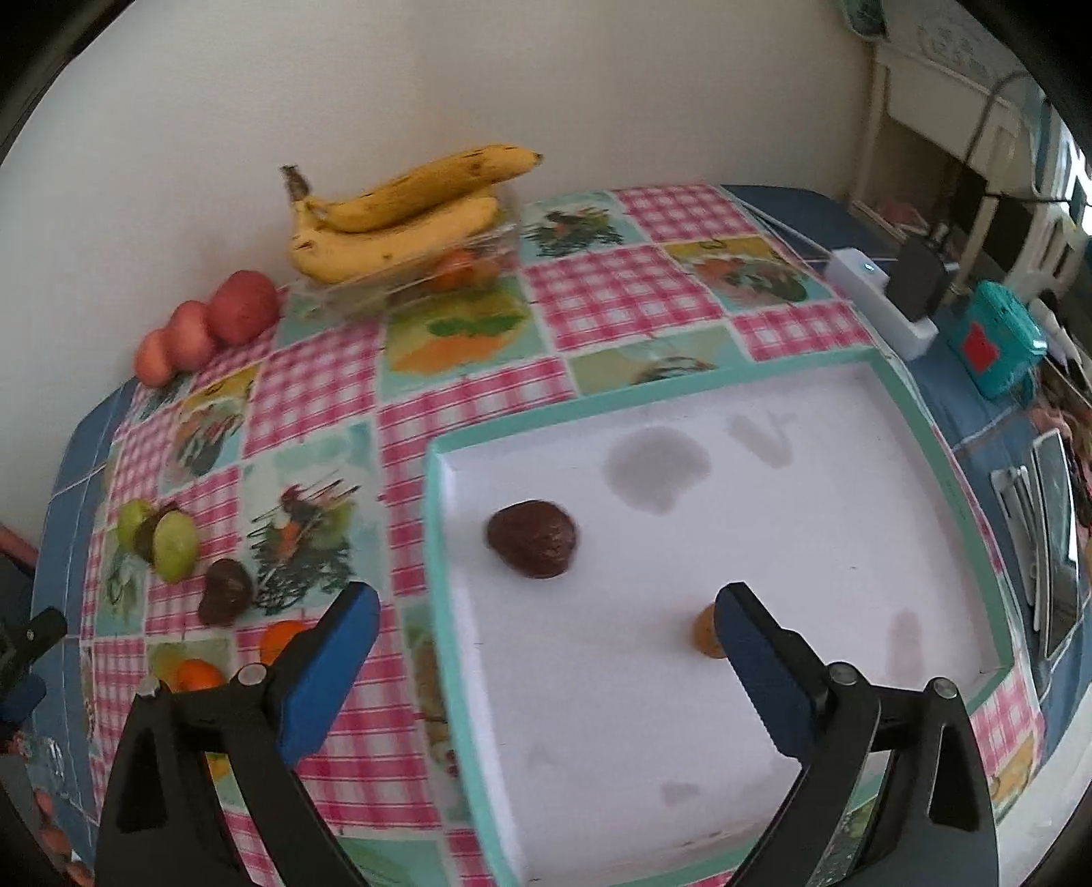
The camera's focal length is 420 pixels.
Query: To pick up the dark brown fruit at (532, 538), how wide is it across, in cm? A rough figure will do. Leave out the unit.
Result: 4
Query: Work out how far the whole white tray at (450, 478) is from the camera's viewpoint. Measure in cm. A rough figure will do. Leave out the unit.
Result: 23
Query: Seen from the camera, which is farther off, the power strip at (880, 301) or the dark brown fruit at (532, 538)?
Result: power strip
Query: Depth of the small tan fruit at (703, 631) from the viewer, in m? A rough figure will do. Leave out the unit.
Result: 0.16
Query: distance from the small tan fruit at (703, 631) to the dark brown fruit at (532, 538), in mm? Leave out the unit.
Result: 86
